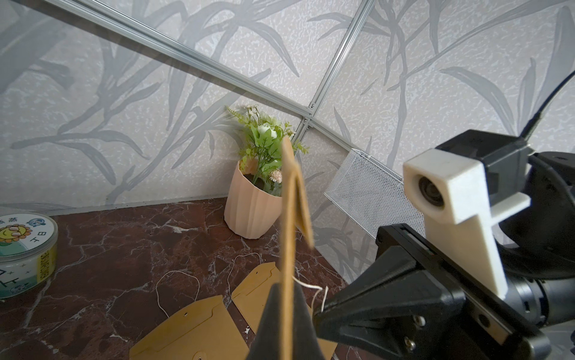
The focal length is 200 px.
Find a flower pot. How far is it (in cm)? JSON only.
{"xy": [252, 211], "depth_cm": 57.5}
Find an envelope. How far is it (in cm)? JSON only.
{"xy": [250, 294], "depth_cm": 49.4}
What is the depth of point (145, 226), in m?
0.501
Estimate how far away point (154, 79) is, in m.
0.444
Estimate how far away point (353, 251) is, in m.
0.772
